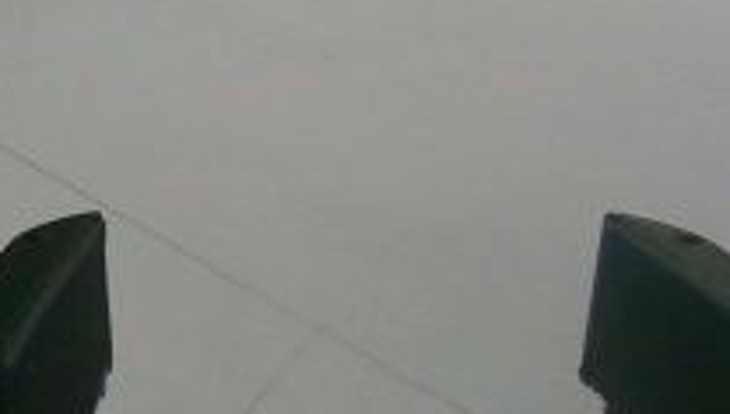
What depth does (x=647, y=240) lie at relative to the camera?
0.306 feet

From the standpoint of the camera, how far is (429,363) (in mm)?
181

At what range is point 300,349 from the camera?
0.605ft

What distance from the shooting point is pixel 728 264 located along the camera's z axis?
0.089m

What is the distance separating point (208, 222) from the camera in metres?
0.214

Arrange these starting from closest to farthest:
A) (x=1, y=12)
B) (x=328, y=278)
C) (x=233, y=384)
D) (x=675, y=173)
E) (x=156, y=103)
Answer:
(x=233, y=384)
(x=328, y=278)
(x=675, y=173)
(x=156, y=103)
(x=1, y=12)

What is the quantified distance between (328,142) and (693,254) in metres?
0.154

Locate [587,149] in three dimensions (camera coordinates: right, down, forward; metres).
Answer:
(0.064, -0.017, 0.230)

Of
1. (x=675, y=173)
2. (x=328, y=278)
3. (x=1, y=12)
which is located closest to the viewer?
(x=328, y=278)

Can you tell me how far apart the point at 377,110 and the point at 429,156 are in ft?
0.087

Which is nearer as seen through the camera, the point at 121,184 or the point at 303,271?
the point at 303,271

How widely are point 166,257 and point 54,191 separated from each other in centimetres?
4.8

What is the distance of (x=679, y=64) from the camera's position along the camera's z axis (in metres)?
0.254

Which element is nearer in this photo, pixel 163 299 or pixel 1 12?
pixel 163 299

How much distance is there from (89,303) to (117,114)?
175mm

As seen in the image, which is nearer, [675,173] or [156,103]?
[675,173]

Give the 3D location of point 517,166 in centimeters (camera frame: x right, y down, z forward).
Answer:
(4.3, -1.1, 22.5)

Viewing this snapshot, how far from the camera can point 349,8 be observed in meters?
0.285

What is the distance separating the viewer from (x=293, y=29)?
27.7 cm

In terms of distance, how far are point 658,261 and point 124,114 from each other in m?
0.198

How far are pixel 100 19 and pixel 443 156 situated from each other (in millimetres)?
150

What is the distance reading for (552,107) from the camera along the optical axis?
0.242 m

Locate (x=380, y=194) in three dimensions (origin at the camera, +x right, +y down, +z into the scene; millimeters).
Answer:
(4, -3, 219)
